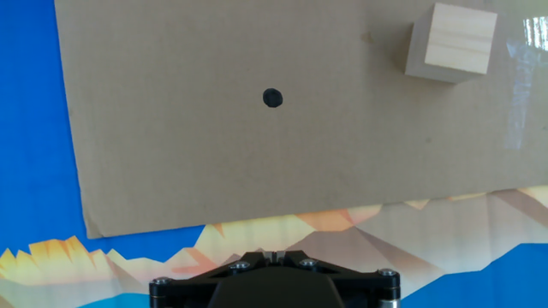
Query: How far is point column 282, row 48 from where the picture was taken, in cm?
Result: 43.2 cm
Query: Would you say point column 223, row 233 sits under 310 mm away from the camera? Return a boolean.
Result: False
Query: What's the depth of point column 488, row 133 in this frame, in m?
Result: 0.434 m
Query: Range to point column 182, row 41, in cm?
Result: 43.2 cm
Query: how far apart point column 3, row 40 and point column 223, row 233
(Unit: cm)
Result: 33.1 cm
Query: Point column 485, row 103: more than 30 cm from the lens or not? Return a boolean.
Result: True
